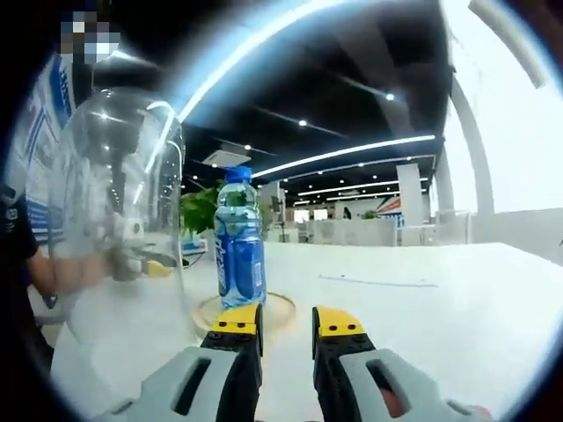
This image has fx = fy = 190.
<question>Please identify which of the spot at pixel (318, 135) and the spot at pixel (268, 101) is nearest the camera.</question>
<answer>The spot at pixel (268, 101).</answer>
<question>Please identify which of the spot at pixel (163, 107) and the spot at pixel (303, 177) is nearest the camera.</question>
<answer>The spot at pixel (163, 107).</answer>
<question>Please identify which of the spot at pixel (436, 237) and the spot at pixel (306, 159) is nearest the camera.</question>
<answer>The spot at pixel (436, 237).</answer>
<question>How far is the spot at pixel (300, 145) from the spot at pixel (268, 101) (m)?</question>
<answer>1.49 meters.</answer>
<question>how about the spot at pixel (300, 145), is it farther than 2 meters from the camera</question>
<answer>Yep.</answer>
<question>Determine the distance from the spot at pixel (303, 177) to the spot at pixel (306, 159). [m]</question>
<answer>0.92 meters.</answer>
